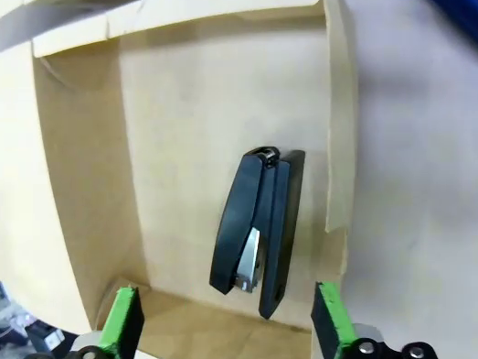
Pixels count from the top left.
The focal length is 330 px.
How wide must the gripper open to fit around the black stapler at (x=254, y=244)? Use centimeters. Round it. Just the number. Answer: 5
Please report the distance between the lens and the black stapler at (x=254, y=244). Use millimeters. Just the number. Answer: 228
